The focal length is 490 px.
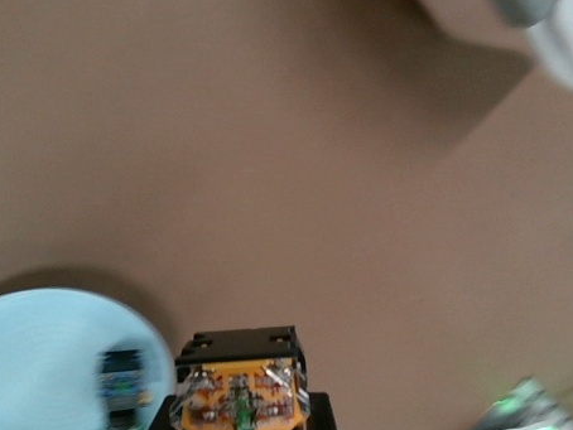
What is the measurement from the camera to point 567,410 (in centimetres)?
61.0

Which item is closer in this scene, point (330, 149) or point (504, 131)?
point (330, 149)

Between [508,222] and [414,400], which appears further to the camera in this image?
[414,400]

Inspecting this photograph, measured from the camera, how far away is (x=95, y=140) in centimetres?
34.4

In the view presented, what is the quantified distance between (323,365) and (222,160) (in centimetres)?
22.8

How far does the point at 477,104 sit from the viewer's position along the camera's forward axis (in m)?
0.42

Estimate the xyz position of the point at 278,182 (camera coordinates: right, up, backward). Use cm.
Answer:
(-0.7, 2.6, -39.5)

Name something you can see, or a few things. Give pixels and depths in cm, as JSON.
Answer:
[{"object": "similar tiny black-blue component", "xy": [124, 385], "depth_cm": 38.2}, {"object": "tiny blocky orange switch", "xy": [241, 400], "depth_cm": 13.6}]

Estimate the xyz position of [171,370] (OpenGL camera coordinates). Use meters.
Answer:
(-0.098, -0.131, -0.406)

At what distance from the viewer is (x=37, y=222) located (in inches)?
13.81

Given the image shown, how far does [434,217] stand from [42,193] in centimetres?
32.8

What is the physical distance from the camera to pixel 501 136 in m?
0.44

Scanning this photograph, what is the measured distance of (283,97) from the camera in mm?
373

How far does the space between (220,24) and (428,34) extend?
16.4 centimetres

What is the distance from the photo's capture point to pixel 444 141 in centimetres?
42.7

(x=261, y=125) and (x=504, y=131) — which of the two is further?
(x=504, y=131)

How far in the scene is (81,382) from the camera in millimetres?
400
